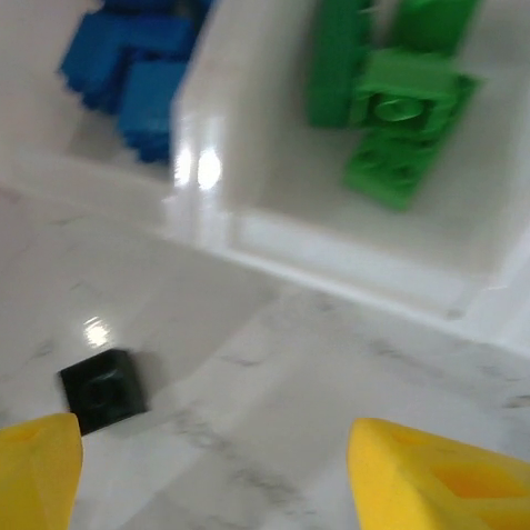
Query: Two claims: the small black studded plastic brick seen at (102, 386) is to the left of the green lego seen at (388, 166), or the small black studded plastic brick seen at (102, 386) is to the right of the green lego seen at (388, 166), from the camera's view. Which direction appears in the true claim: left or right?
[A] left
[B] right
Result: [A] left
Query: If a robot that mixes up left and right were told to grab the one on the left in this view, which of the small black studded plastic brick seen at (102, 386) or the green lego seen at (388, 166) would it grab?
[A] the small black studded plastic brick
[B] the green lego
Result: [B] the green lego
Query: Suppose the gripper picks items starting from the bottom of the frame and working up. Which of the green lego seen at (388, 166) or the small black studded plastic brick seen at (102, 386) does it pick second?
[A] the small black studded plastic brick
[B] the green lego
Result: [B] the green lego
